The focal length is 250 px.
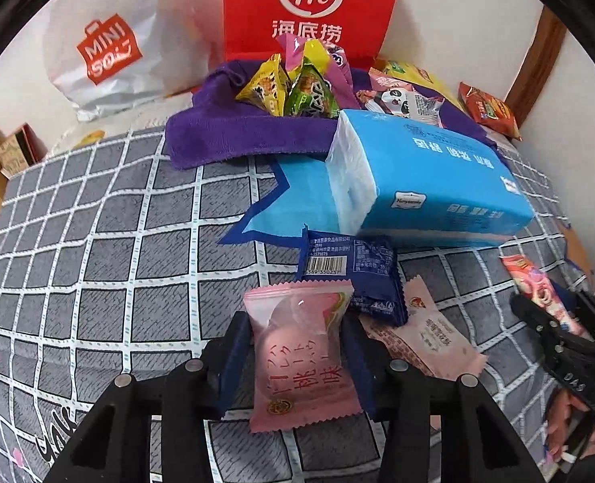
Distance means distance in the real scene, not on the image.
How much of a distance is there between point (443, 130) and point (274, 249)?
15.6 cm

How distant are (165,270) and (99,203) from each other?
100 millimetres

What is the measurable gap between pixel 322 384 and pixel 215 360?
0.05 m

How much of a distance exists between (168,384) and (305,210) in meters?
0.13

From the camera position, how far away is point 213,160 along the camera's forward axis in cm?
17.8

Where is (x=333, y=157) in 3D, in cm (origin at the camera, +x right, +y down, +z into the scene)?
(2.7, -6.3, 17.6)

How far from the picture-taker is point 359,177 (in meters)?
0.13

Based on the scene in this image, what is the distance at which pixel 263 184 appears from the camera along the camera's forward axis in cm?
17.6

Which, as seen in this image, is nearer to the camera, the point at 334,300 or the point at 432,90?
the point at 334,300

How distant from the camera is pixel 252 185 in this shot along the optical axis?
17.4cm

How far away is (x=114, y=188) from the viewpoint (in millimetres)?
162

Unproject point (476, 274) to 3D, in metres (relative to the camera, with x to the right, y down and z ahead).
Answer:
(0.138, 0.023, 0.152)

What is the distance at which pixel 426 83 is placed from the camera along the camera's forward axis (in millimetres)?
327

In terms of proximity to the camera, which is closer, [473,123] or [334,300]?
[334,300]

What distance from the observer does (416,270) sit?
5.87 inches

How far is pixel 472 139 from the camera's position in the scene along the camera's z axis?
16.1 cm

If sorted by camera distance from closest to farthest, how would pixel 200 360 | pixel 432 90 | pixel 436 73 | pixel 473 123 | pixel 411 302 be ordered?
pixel 200 360 → pixel 411 302 → pixel 473 123 → pixel 432 90 → pixel 436 73

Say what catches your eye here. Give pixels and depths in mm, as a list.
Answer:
- tissue pack (426, 181): 115 mm
- bed (97, 258): 128 mm
- towel (234, 137): 161 mm
